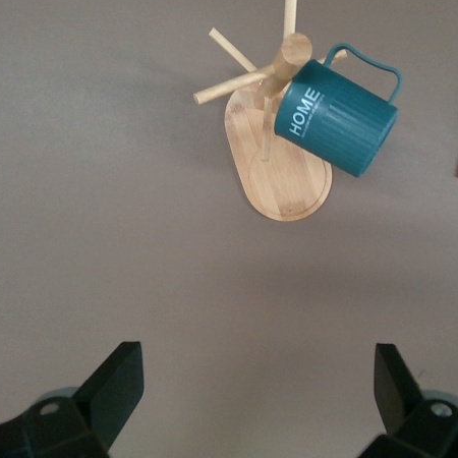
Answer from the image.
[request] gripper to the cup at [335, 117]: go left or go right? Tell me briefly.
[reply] Should be right.
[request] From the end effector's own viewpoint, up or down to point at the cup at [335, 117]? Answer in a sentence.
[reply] Go up to aim at the cup at [335, 117].
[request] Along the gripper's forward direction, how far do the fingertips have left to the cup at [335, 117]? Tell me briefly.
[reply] 20.5 centimeters more.
